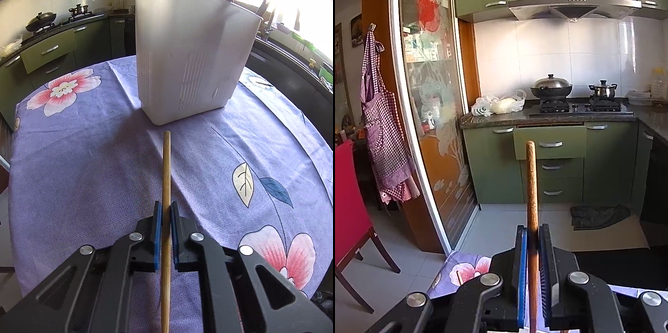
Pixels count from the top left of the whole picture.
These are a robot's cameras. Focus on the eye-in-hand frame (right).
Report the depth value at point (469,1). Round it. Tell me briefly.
Approximately 5 feet.

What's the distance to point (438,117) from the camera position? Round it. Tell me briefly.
Approximately 5 feet.

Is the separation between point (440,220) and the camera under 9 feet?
yep

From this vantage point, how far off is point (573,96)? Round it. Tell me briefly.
6 feet or so.

